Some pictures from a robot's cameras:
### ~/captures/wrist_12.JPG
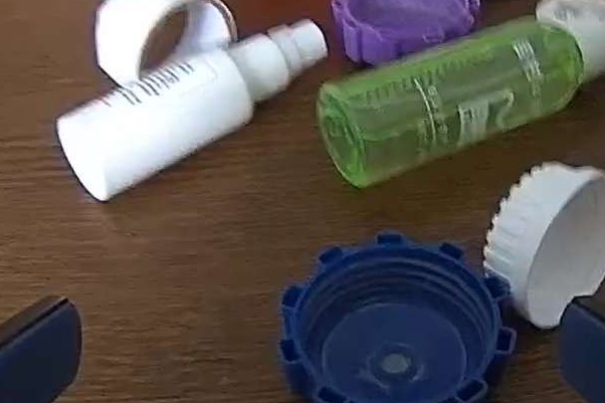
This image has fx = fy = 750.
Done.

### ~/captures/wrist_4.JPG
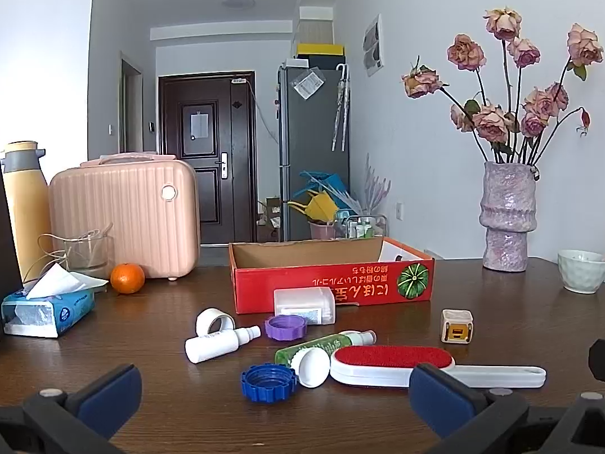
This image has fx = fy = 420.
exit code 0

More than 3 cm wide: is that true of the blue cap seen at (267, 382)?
Yes
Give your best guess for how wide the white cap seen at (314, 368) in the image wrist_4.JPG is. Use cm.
3.8 cm
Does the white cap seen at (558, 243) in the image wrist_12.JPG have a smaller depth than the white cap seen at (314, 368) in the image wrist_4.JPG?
Yes
